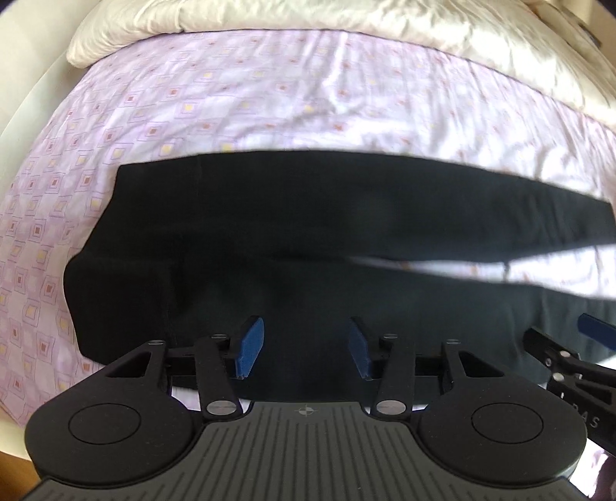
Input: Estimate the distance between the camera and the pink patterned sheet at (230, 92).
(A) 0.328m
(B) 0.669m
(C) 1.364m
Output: (A) 0.328m
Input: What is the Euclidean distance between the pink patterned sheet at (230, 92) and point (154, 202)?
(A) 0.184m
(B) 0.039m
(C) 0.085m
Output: (A) 0.184m
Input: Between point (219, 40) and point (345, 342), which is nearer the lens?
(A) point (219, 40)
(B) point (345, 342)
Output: (B) point (345, 342)
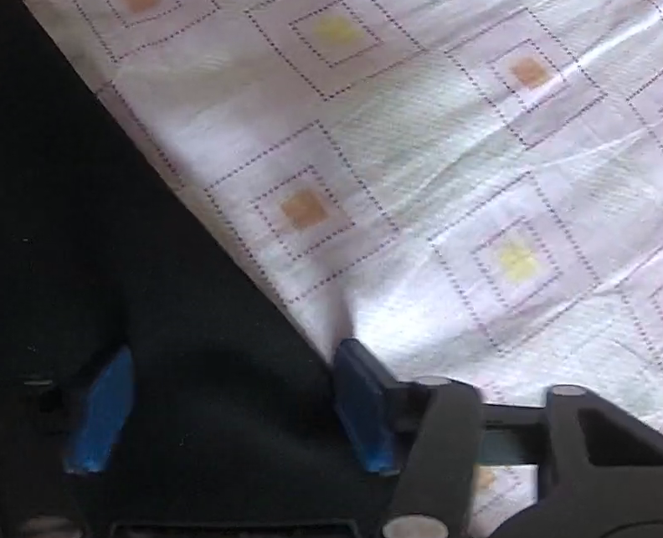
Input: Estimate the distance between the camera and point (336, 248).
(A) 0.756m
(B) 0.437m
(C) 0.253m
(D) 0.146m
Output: (D) 0.146m
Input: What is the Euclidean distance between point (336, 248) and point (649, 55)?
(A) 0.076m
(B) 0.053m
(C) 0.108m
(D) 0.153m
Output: (C) 0.108m
